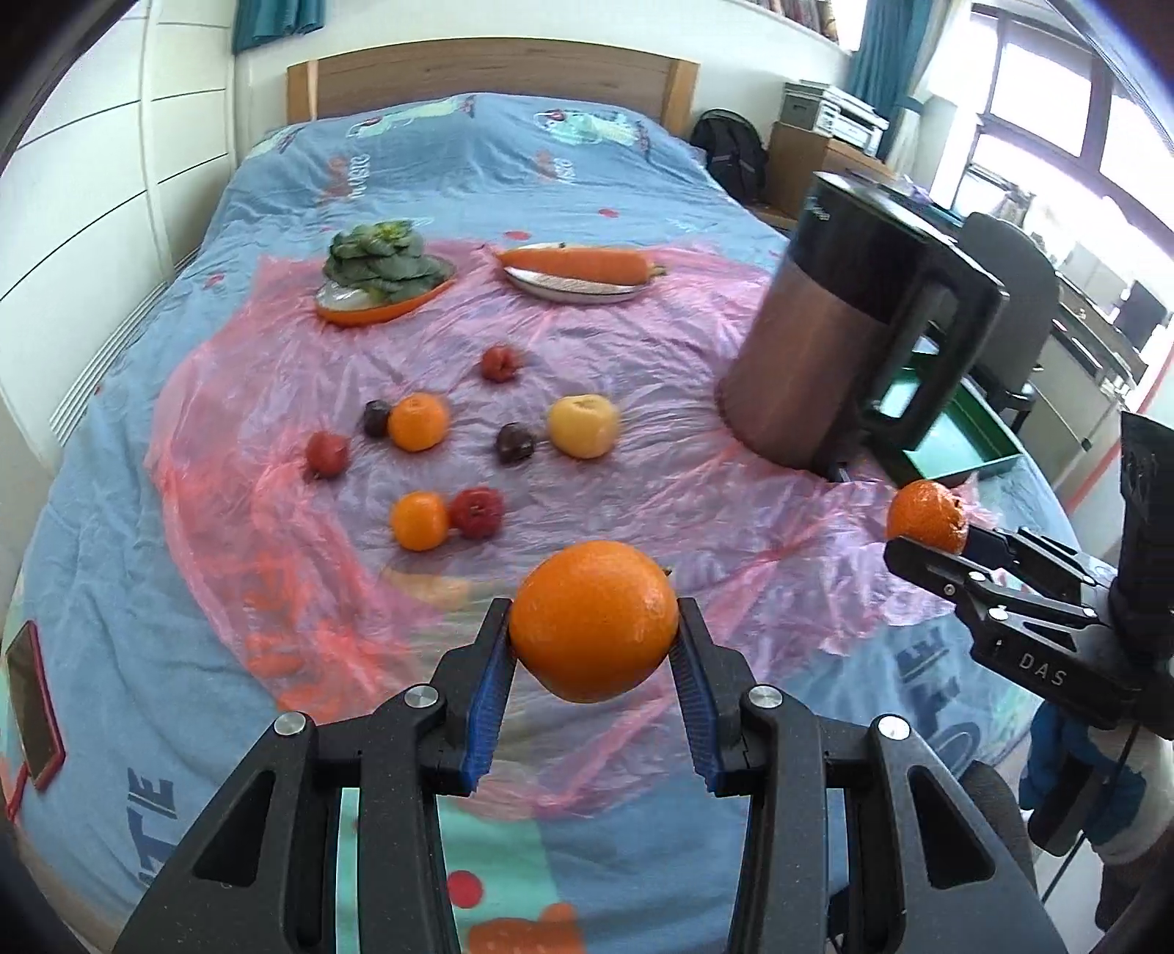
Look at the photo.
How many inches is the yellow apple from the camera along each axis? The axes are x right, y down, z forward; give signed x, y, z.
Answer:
(-0.1, -2.1, 12.5)
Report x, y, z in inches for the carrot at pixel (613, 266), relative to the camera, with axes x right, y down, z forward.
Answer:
(1.2, -11.0, 19.6)
